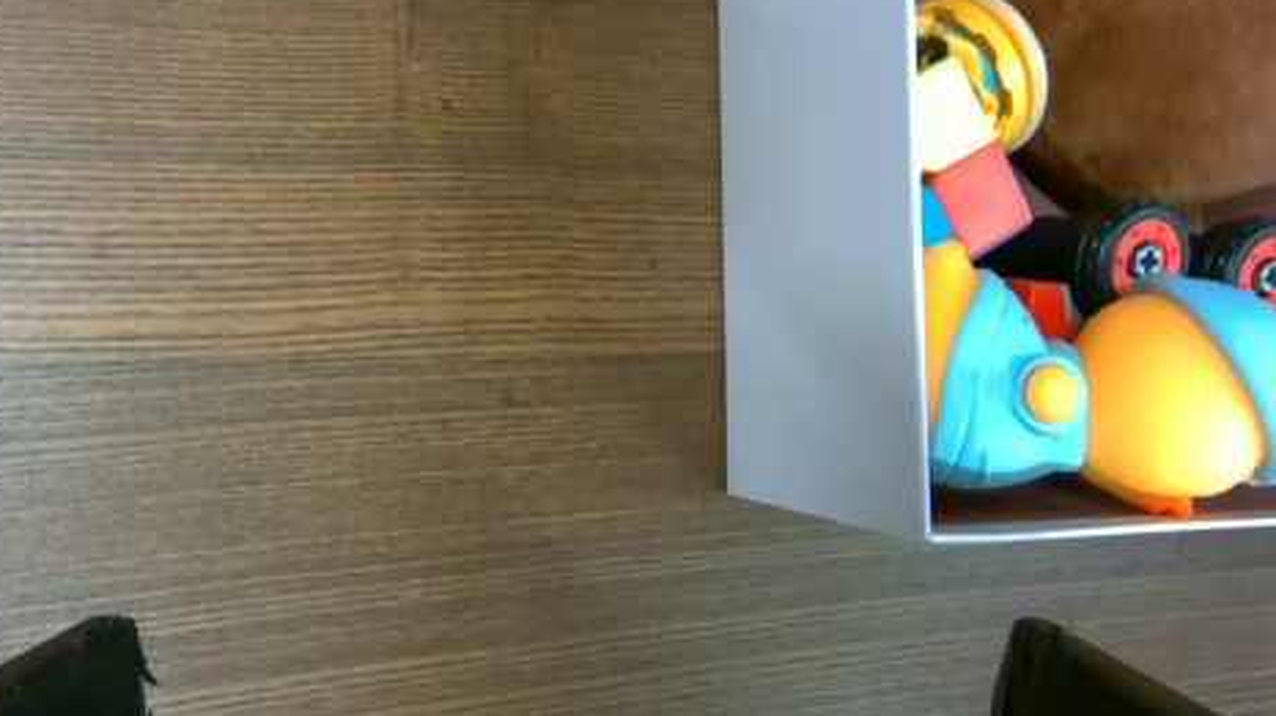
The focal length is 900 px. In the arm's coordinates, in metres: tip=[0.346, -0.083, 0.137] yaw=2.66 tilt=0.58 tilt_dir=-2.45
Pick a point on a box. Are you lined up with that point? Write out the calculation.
Box: at (827, 390)
Where the gripper would land: (432, 512)
Gap right in the picture ≈ 0.084 m
Gap up in the picture ≈ 0.032 m
Picture right, in the arm's axes = (cos(yaw), sin(yaw)) = (cos(2.66), sin(2.66)) = (-0.886, 0.463)
Picture up, in the arm's axes = (-sin(yaw), cos(yaw)) = (-0.463, -0.886)
Move = gap right * picture right + gap up * picture up = 0.084 * (-0.886, 0.463) + 0.032 * (-0.463, -0.886) = (-0.089, 0.011) m
Target = tip + move = (0.346, -0.083) + (-0.089, 0.011) = (0.257, -0.072) m
Distance to move = sqrt((-0.089)^2 + 0.011^2) = 0.090 m
Lined up (within 0.02 m)? 0.090 >= 0.02, so no
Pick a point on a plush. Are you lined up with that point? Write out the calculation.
Plush: at (1217, 6)
Where the gripper would land: (432, 512)
Gap right in the picture ≈ 0.189 m
Gap up in the picture ≈ 0.131 m
Picture right, in the arm's axes = (cos(yaw), sin(yaw)) = (cos(2.66), sin(2.66)) = (-0.886, 0.463)
Picture up, in the arm's axes = (-sin(yaw), cos(yaw)) = (-0.463, -0.886)
Move = gap right * picture right + gap up * picture up = 0.189 * (-0.886, 0.463) + 0.131 * (-0.463, -0.886) = (-0.228, -0.029) m
Target = tip + move = (0.346, -0.083) + (-0.228, -0.029) = (0.118, -0.112) m
Distance to move = sqrt((-0.228)^2 + (-0.029)^2) = 0.230 m
Lined up (within 0.02 m)? 0.230 >= 0.02, so no
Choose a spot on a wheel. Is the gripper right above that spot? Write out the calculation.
Wheel: at (1252, 259)
Where the gripper would land: (432, 512)
Gap right in the picture ≈ 0.208 m
Gap up in the picture ≈ 0.069 m
Picture right, in the arm's axes = (cos(yaw), sin(yaw)) = (cos(2.66), sin(2.66)) = (-0.886, 0.463)
Picture up, in the arm's axes = (-sin(yaw), cos(yaw)) = (-0.463, -0.886)
Move = gap right * picture right + gap up * picture up = 0.208 * (-0.886, 0.463) + 0.069 * (-0.463, -0.886) = (-0.216, 0.035) m
Target = tip + move = (0.346, -0.083) + (-0.216, 0.035) = (0.130, -0.048) m
Distance to move = sqrt((-0.216)^2 + 0.035^2) = 0.219 m
Lined up (within 0.02 m)? 0.219 >= 0.02, so no
